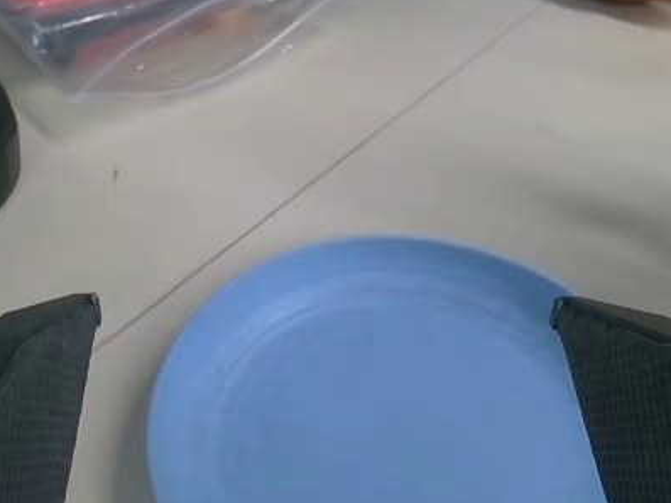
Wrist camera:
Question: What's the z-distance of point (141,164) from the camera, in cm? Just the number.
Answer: 37.7

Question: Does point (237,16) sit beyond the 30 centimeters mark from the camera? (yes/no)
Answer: Yes

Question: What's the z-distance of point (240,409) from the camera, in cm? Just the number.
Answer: 24.9

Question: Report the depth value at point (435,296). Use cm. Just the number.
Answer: 30.1

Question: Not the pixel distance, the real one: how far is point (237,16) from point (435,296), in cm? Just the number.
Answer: 28.8

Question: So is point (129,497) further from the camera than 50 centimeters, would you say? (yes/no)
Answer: No

